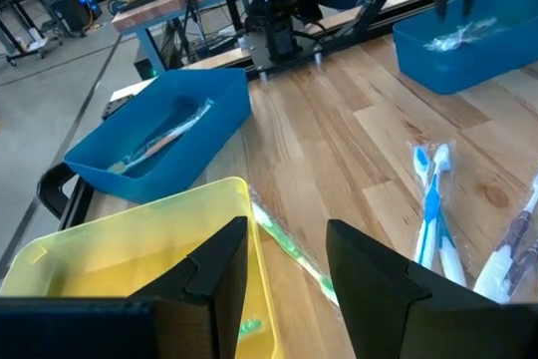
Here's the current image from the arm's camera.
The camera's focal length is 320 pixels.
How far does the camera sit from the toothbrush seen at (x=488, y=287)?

23.7 centimetres

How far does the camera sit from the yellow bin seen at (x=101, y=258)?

37.1 centimetres

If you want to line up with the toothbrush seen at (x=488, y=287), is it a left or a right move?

Right

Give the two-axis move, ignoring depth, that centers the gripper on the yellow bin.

Left: 19.3 centimetres and down: 15.4 centimetres

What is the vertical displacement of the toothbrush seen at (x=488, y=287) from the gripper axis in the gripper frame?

Down: 9.9 centimetres

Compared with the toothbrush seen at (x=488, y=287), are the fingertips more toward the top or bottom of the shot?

Top

